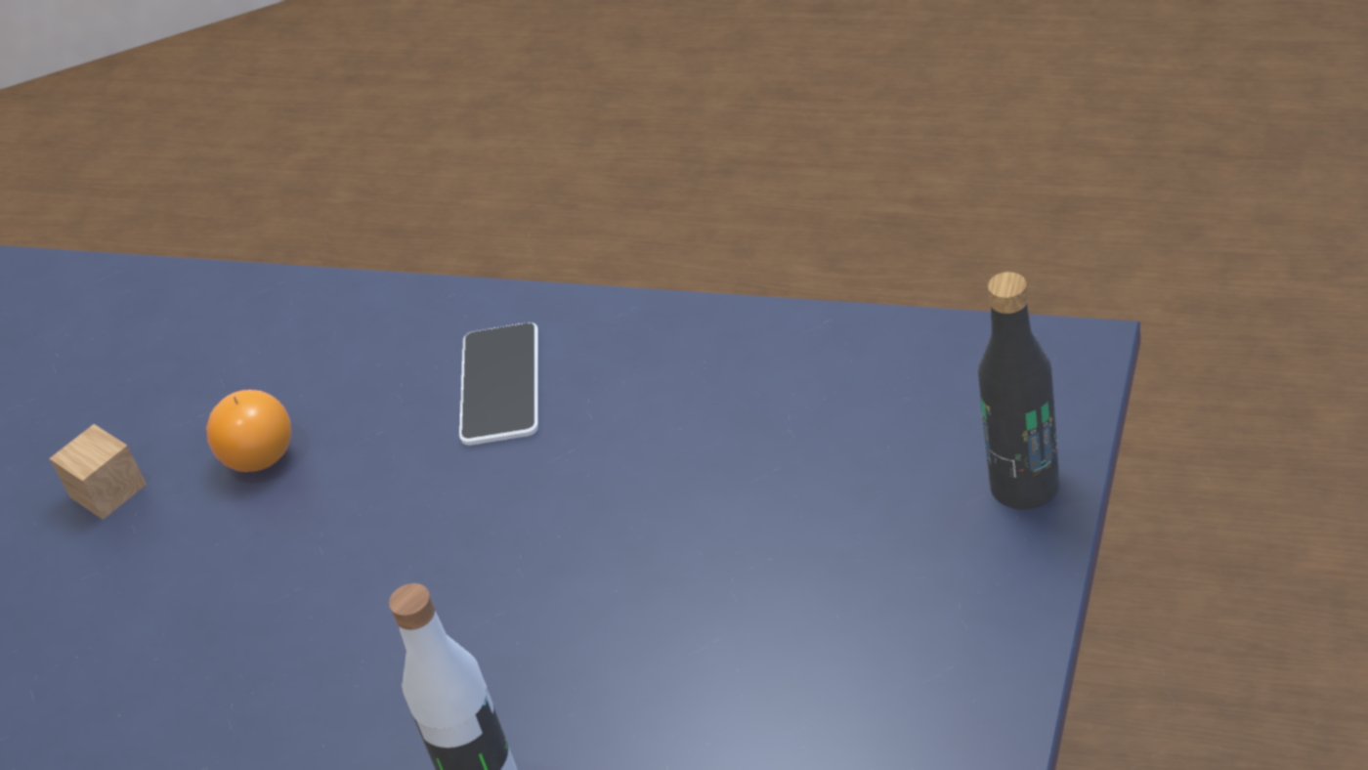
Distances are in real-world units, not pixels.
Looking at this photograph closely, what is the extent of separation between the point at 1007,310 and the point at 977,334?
304mm

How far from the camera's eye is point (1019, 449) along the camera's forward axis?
176.8cm

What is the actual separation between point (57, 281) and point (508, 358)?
22.03 inches

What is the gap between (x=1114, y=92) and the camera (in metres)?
3.336

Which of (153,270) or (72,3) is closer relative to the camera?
(153,270)

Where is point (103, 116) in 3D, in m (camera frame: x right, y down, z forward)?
(-1.032, -0.477, 3.779)

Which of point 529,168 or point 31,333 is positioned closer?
point 31,333

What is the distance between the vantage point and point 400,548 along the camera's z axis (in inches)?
75.28

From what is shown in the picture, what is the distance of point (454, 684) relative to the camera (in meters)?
1.587

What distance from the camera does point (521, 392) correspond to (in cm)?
202.2

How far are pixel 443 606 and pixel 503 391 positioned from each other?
259 mm

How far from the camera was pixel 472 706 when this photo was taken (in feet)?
5.265

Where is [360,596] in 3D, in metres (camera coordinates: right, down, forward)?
(-0.286, 0.187, 1.878)

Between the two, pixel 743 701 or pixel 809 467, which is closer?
pixel 743 701

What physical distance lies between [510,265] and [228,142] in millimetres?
678

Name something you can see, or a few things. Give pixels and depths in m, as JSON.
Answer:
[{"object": "phone", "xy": [499, 384], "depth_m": 2.036}, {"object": "cube", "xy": [98, 471], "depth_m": 1.980}]

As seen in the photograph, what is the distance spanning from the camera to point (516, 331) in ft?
6.848

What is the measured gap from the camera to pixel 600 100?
355.7 cm
